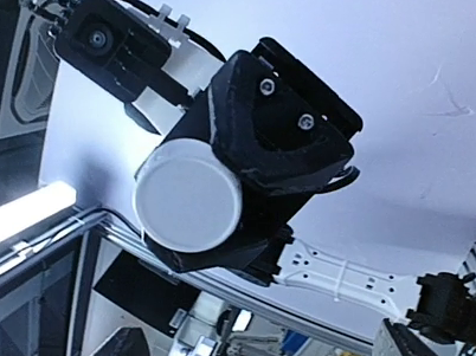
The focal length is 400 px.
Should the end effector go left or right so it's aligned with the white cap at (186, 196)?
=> The lateral correction needed for the white cap at (186, 196) is to the left.
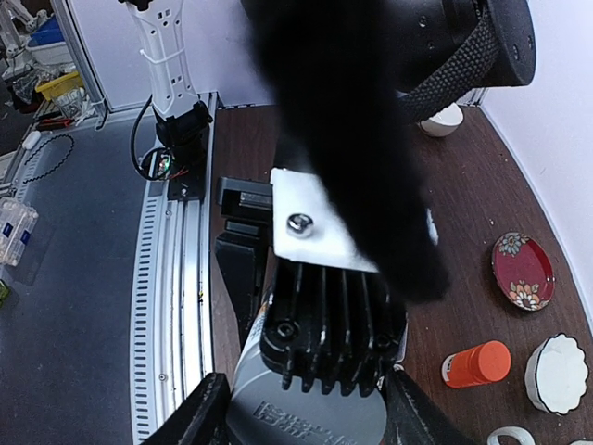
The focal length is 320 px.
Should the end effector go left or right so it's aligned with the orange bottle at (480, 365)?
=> The lateral correction needed for the orange bottle at (480, 365) is to the right.
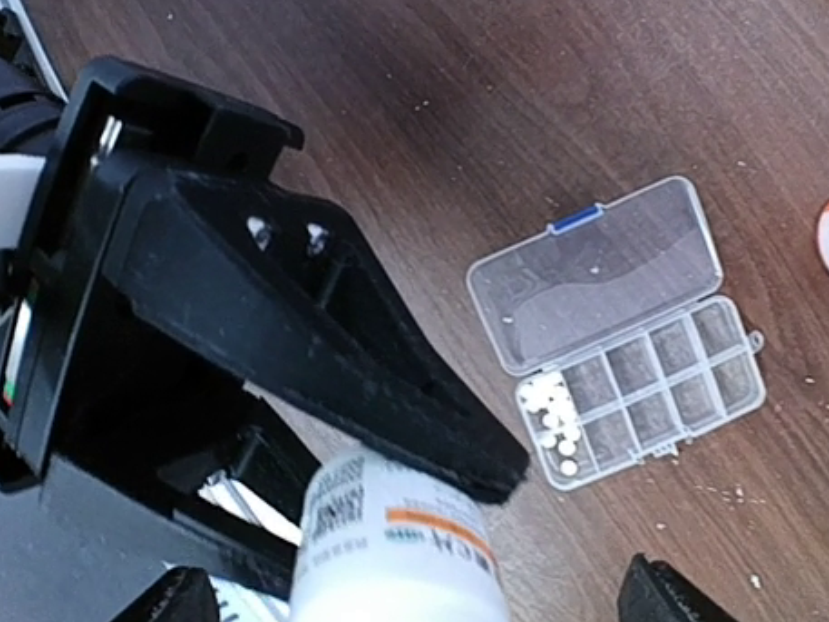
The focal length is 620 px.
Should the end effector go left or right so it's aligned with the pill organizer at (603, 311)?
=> The lateral correction needed for the pill organizer at (603, 311) is to the right.
